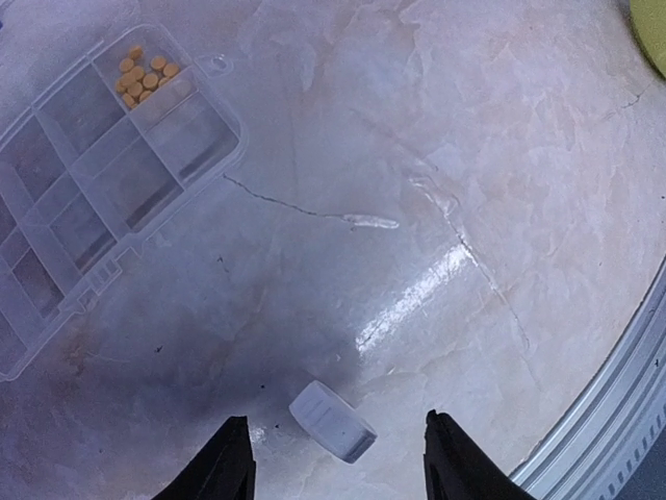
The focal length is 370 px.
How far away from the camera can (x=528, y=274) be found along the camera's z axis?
148 millimetres

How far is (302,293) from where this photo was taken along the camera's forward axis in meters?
0.13

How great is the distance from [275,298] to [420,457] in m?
0.09

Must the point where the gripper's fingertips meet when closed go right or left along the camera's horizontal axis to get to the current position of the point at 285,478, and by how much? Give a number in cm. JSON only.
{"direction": "left", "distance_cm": 2.0}

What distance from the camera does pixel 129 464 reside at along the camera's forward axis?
4.38 inches

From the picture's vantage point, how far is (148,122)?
0.11m

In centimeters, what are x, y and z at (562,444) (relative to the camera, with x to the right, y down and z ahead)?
(12.7, 10.8, 15.8)

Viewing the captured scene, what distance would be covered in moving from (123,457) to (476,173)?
182mm

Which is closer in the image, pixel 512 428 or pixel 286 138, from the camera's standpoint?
pixel 286 138

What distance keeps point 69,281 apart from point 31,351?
3.4 cm

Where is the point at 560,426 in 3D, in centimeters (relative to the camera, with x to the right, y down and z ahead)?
(12.2, 9.5, 15.7)

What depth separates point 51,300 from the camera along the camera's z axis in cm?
10.5

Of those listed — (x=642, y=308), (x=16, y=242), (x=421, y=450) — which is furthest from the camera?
(x=642, y=308)

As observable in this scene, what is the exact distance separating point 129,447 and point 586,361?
0.723ft

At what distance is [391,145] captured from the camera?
133 millimetres

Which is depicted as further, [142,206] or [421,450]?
[421,450]

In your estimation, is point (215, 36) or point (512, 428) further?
point (512, 428)

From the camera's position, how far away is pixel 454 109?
0.14 m

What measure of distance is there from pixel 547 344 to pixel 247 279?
14.0cm

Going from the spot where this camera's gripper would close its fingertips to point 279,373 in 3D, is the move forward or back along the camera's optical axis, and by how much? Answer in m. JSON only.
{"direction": "forward", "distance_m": 0.031}

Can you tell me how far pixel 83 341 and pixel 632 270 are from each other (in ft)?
0.90

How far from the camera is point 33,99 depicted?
0.332 feet

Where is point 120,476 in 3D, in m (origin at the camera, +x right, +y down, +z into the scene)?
(-0.085, 0.090, 0.110)

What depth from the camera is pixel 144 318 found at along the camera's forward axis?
0.11 metres

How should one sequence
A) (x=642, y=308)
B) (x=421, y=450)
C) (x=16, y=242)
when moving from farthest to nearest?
(x=642, y=308), (x=421, y=450), (x=16, y=242)

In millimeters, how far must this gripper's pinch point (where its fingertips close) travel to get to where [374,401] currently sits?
42

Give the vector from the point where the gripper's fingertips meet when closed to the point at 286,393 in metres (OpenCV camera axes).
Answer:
(-0.018, 0.001, 0.031)
